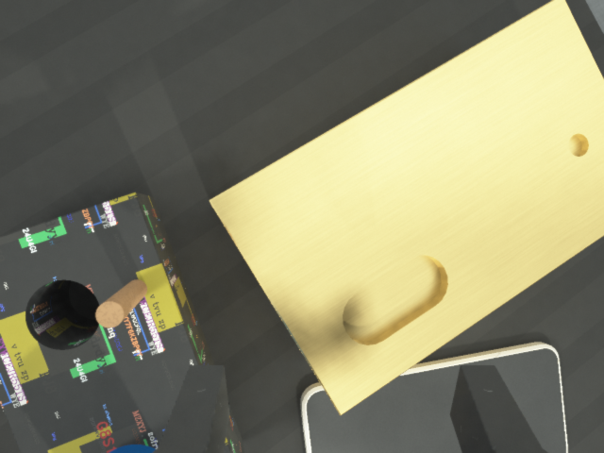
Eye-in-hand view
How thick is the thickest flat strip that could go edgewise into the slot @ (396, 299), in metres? about 0.022 metres
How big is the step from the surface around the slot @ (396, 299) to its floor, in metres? about 0.006 metres
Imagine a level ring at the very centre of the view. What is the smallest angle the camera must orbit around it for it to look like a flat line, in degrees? about 80 degrees
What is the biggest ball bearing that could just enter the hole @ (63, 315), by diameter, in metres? about 0.027 metres
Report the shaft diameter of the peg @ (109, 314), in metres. about 0.008 metres
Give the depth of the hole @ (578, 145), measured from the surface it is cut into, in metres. about 0.004 metres
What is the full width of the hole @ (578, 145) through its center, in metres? about 0.009 metres
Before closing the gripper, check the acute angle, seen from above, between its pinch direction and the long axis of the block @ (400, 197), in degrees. about 31 degrees
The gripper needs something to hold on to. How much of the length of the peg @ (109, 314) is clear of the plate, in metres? about 0.048 metres
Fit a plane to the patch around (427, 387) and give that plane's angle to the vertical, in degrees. about 90 degrees
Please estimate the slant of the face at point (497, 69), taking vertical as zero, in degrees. about 90 degrees
